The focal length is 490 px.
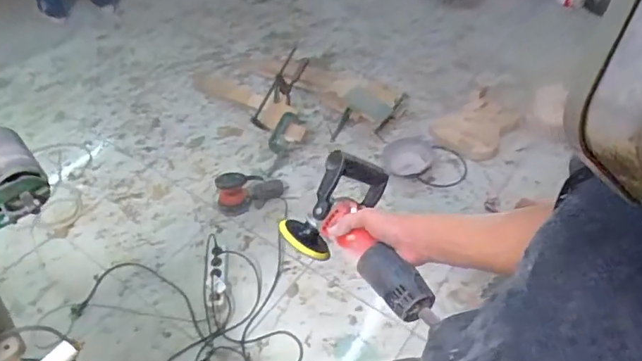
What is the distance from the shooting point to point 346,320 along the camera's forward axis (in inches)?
59.03

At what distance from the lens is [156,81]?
6.826ft

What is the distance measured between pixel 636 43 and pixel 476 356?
277mm

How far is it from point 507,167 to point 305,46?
3.521 feet

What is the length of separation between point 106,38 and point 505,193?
5.863 feet

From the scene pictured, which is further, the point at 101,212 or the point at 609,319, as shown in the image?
the point at 101,212

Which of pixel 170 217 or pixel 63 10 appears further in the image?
pixel 63 10

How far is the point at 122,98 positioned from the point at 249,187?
2.287 ft

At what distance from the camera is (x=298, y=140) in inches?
74.92

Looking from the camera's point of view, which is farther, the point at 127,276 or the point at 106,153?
the point at 106,153

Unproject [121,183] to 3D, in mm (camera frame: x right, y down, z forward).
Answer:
(-713, 10, 1774)

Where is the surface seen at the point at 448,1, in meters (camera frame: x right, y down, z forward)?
(0.714, -1.002, 2.702)

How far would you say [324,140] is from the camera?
1971 mm

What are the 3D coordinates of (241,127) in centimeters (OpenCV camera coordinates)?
(-32.1, -21.4, 198.2)

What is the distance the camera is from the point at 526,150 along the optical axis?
190.3 cm

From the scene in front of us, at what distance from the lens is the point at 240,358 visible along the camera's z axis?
134.9 centimetres

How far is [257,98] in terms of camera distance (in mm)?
1979

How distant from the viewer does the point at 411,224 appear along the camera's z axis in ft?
2.049

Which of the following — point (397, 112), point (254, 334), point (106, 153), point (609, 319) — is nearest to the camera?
point (609, 319)

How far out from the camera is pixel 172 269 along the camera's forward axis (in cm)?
156.5

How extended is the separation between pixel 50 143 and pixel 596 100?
2047mm

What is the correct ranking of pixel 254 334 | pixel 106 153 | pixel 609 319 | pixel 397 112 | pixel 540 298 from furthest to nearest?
1. pixel 397 112
2. pixel 106 153
3. pixel 254 334
4. pixel 540 298
5. pixel 609 319

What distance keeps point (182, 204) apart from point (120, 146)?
1.279 feet
